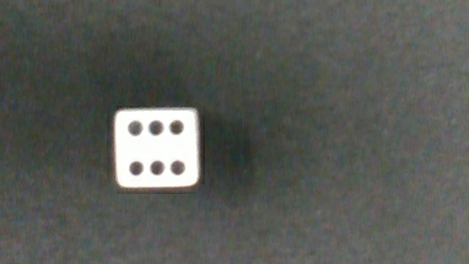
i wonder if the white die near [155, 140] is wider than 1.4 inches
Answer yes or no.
no
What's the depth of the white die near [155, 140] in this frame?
6.0 inches
